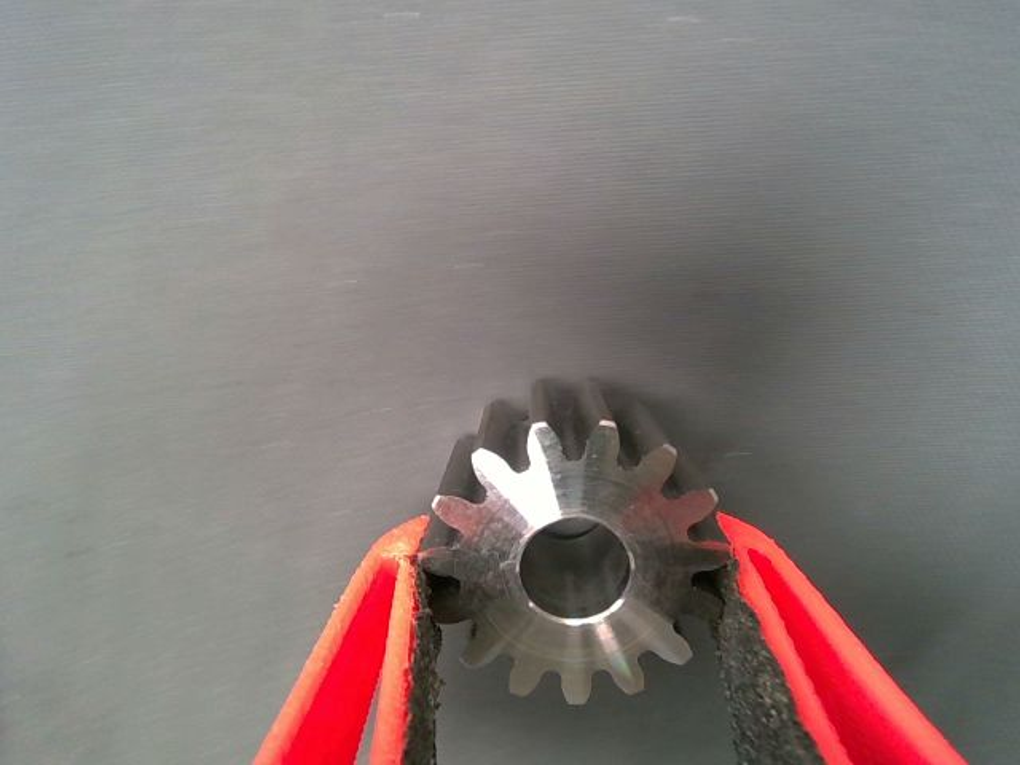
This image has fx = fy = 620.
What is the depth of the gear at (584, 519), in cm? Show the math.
True size: about 4.6 cm
Endpoints: (518, 693), (628, 404)
Size in the image = sqrt((628 - 518)^2 + (693 - 404)^2) = 309 px
Depth = focal length * true size / size in the image = 620 * 4.6 / 309 = 9.2 cm
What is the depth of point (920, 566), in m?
0.110
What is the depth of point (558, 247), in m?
0.099
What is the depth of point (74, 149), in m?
0.097
